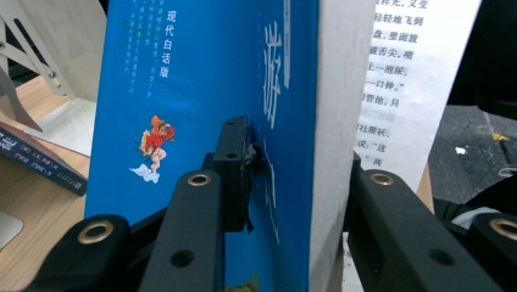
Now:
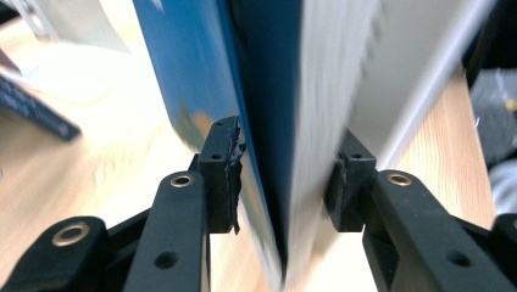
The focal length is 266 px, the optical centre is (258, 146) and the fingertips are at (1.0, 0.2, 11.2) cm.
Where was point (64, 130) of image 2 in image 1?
[79, 187]
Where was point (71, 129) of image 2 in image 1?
[84, 183]
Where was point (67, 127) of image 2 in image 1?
[81, 181]
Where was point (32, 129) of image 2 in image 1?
[50, 184]
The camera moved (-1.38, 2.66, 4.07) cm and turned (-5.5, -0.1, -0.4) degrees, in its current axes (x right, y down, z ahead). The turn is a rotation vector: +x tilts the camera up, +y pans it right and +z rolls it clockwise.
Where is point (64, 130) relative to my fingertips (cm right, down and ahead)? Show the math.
Match in image 1: (79, 187)
Lens distortion: small
With the camera's turn undone = (79, 187) rotated by (5.5, 0.1, 0.4) degrees = (81, 160)
Parallax in y = 160 − 130 = 30 px
Pixels from centre = 160 − 146 = 14 px
Depth = (focal length × move down − pixels from centre × move ahead) / parallax = (266 × 2.66 − 14 × 4.07) / 30 = (707.56 − 56.98) / 30 = 650.58 / 30 = 21.7 cm
Right of the camera ≈ -16.1 cm
Down from the camera ≈ -1.3 cm
Offset = (right, down, depth) − fingertips = (-16.1, -1.3, 21.7) − (1.0, 0.2, 11.2) = (-17.1, -1.5, 10.5) cm
Between the fingers? no
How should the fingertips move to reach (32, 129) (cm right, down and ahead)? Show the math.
Match in image 1: (50, 184)
Lens distortion: small
With the camera's turn undone = (50, 184) rotated by (5.5, 0.1, 0.4) degrees = (52, 157)
Parallax in y = 157 − 129 = 28 px
Pixels from centre = 157 − 146 = 11 px
Depth = (focal length × move down − pixels from centre × move ahead) / parallax = (266 × 2.66 − 11 × 4.07) / 28 = (707.56 − 44.77) / 28 = 662.79 / 28 = 23.7 cm
Right of the camera ≈ -20.4 cm
Down from the camera ≈ -1.5 cm
Offset = (right, down, depth) − fingertips = (-20.4, -1.5, 23.7) − (1.0, 0.2, 11.2) = (-21.4, -1.7, 12.5) cm
Between the fingers? no
